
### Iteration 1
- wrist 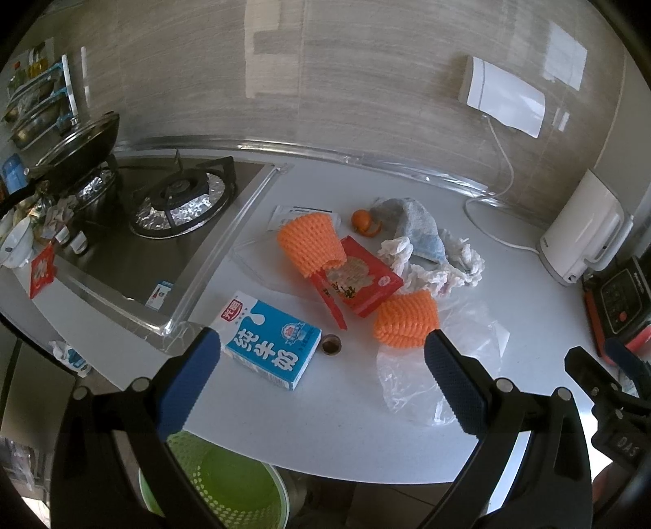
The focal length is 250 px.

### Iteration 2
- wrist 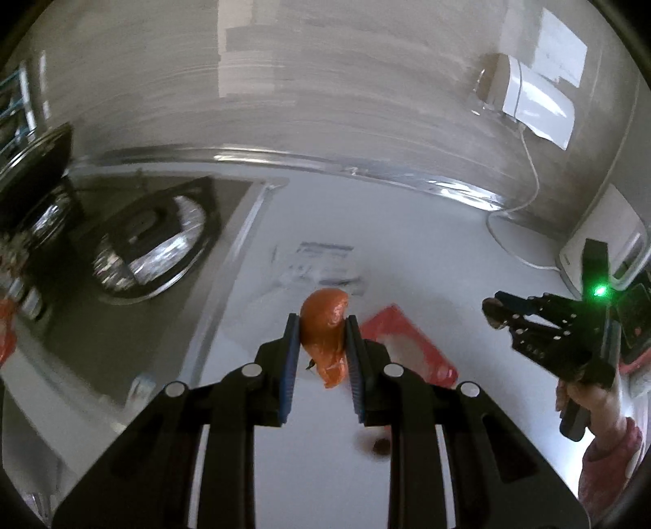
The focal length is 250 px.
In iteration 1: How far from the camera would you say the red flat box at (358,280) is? 31.2 cm
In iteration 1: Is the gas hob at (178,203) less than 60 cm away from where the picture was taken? Yes
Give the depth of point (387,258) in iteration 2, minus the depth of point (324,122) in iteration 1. -16.8 cm
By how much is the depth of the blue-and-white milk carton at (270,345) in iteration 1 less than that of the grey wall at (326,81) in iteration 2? 10.3 cm
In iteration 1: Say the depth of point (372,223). 40.0 cm
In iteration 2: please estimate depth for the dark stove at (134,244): 25.2 cm
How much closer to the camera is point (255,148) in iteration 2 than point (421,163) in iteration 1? 6.8 cm
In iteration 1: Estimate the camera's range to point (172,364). 7.4 cm
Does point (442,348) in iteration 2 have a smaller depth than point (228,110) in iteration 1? Yes
